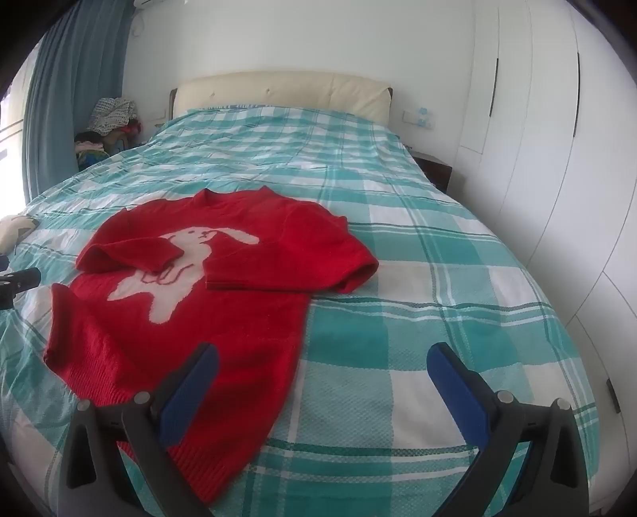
* **farther one between the point at x=201, y=209 and the point at x=277, y=111:** The point at x=277, y=111
* **camera range to the point at x=368, y=297:** 276 millimeters
* **camera-to-point at x=204, y=421 distance:** 136 millimeters
* **depth at the point at x=137, y=324:** 196 millimeters
* **depth to the point at x=417, y=350:** 218 millimeters
